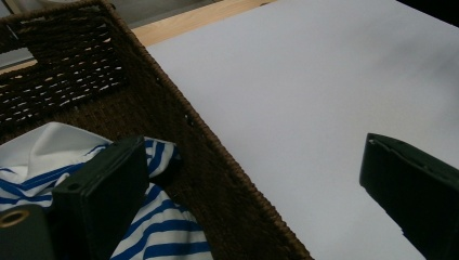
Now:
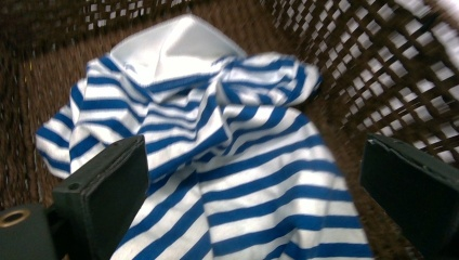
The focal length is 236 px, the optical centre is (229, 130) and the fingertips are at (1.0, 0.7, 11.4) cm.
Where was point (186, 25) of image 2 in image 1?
[54, 128]
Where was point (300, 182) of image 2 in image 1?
[150, 243]
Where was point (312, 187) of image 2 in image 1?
[160, 246]
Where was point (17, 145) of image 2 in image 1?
out of view
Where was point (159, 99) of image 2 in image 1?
[30, 195]
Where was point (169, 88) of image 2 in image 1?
[41, 183]
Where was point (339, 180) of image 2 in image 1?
[196, 234]
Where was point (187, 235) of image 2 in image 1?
out of view
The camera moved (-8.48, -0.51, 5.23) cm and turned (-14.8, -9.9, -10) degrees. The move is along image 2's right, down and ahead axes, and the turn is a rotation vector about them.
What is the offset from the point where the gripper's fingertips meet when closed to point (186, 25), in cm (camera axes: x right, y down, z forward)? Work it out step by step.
Match in image 1: (54, 128)
Lens distortion: small
Without the rotation = (54, 128) rotated by (14.8, 9.9, 10) degrees = (112, 43)
Disparity in x = 112 - 186 = -74 px
Pixels from centre = 112 - 229 = -117 px
Depth = (focal length · move right - pixels from centre · move ahead) / disparity = (236 · (-8.48) - (-117) · 5.23) / (-74) = (-2001.28 - (-611.91)) / (-74) = -1389.37 / (-74) = 18.8 cm
Right of the camera = (x - centre x) · depth / focal length = (186 - 229) · 18.8 / 236 = -3.4 cm
Down from the camera = (y - centre y) · depth / focal length = (25 - 130) · 18.8 / 236 = -8.4 cm
Offset = (right, down, depth) - fingertips = (-3.4, -8.4, 18.8) - (1.0, 0.7, 11.4) = (-4.4, -9.1, 7.4) cm
Would closing now pinch that exact spot? no
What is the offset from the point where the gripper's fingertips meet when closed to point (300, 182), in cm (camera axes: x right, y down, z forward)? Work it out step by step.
Match in image 1: (150, 243)
Lens distortion: small
Without the rotation = (150, 243) rotated by (14.8, 9.9, 10) degrees = (186, 162)
Disparity in x = 186 - 300 = -114 px
Pixels from centre = 186 - 229 = -43 px
Depth = (focal length · move right - pixels from centre · move ahead) / disparity = (236 · (-8.48) - (-43) · 5.23) / (-114) = (-2001.28 - (-224.89)) / (-114) = -1776.39 / (-114) = 15.6 cm
Right of the camera = (x - centre x) · depth / focal length = (300 - 229) · 15.6 / 236 = 4.7 cm
Down from the camera = (y - centre y) · depth / focal length = (182 - 130) · 15.6 / 236 = 3.4 cm
Offset = (right, down, depth) - fingertips = (4.7, 3.4, 15.6) - (1.0, 0.7, 11.4) = (3.7, 2.7, 4.2) cm
Would closing now pinch that exact spot? no
